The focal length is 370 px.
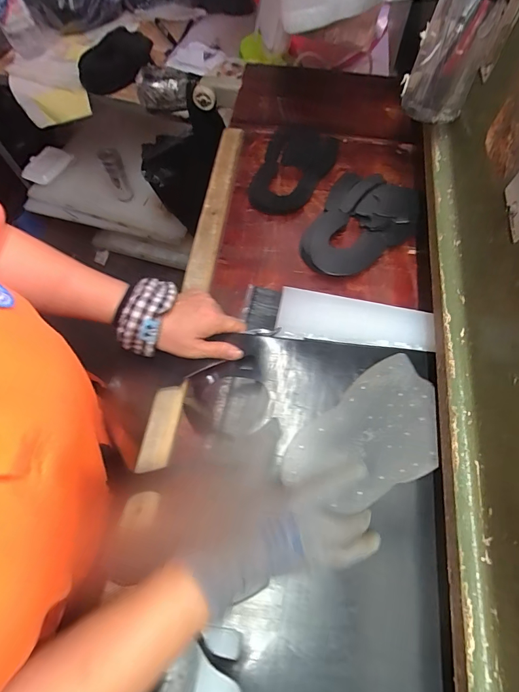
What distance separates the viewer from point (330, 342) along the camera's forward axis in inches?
17.54

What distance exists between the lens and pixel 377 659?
0.34 metres

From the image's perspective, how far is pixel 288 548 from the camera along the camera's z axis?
1.017 ft

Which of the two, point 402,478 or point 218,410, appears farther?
point 218,410

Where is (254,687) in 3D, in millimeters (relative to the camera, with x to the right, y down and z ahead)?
(-3, 289, 332)

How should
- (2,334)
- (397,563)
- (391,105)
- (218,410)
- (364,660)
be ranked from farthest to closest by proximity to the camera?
(391,105)
(397,563)
(218,410)
(364,660)
(2,334)

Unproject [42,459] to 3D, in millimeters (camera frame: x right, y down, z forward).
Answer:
(-132, 69, 241)

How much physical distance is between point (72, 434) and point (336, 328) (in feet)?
0.98

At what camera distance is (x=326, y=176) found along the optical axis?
588 mm

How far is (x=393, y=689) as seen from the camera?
0.33 meters

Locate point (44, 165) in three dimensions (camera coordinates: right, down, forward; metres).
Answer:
(-0.804, -0.682, 1.414)

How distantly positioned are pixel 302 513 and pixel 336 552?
5.0 centimetres

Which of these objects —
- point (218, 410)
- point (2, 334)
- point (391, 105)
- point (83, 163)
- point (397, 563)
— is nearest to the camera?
point (2, 334)

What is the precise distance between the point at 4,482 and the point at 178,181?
3.075 feet

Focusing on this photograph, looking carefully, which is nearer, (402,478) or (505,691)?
(505,691)

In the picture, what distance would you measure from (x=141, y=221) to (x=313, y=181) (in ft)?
3.10

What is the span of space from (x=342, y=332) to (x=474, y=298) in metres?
0.15

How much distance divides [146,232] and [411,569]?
1277mm

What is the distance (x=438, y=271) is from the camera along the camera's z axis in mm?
417

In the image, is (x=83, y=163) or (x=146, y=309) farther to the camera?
(x=83, y=163)

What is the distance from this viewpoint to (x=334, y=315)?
456mm

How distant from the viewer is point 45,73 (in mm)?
968

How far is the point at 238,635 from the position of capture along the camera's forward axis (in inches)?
13.69
